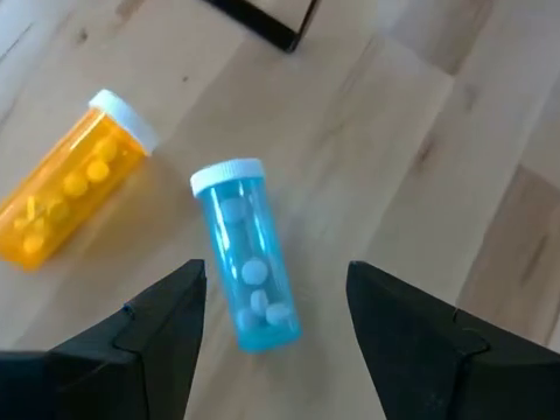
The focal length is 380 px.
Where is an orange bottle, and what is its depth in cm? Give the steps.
Pixel: (65, 175)
Endpoints: (2, 260), (135, 112)
Apparent span = √((135 - 2)² + (260 - 112)²) = 199 px
True span ≈ 6.4 cm
Depth = focal length × true span / apparent span = 380 × 6.4 / 199 = 12.2 cm
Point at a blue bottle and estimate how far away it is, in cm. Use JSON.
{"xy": [250, 253], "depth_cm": 12.9}
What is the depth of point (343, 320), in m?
0.144
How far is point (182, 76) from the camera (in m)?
0.153
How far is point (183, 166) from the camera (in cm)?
14.6
